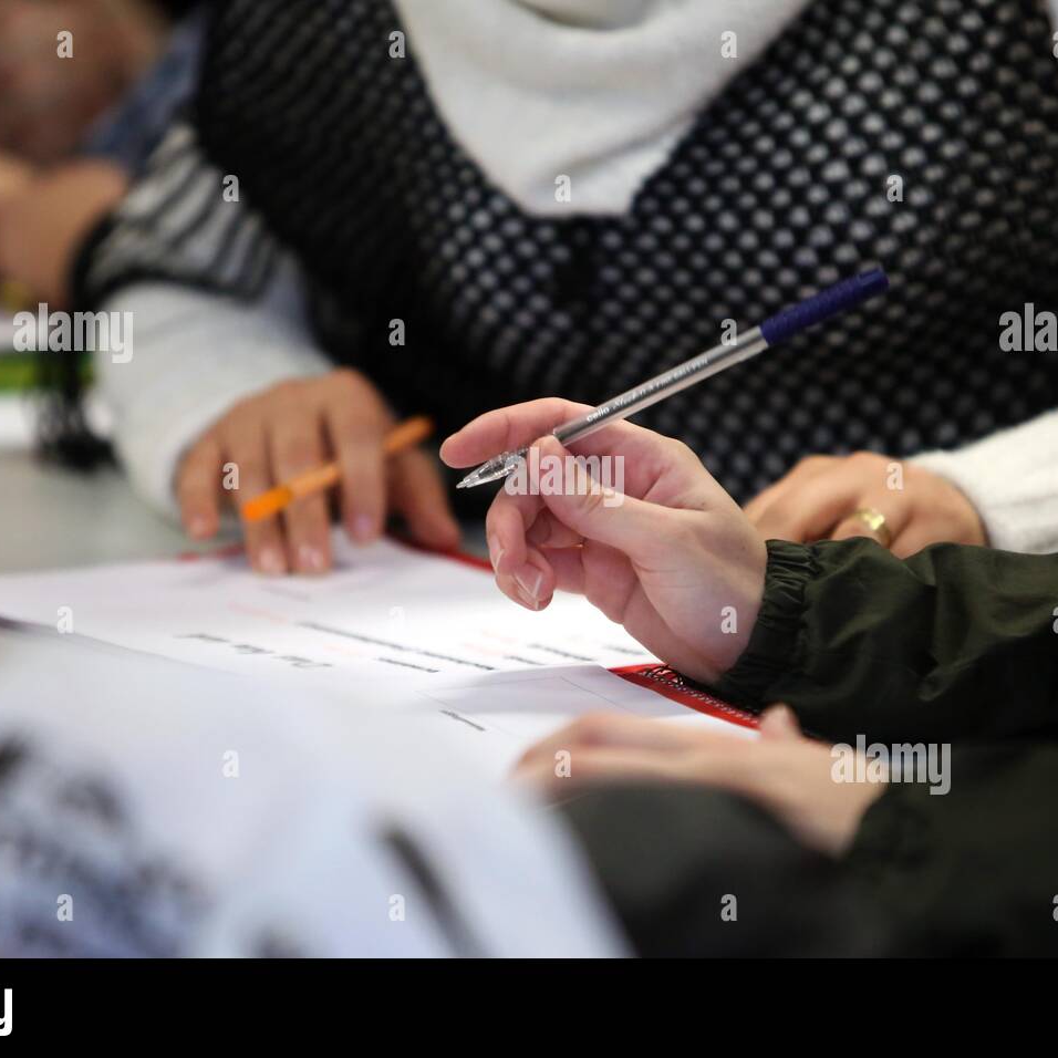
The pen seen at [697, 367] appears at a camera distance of 26.0 in.
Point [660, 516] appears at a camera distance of 25.9 in.
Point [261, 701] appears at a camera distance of 20.7 in.
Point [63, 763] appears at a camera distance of 20.5 in.
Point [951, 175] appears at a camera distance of 32.4 in.
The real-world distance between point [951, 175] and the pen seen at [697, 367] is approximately 8.1 in.
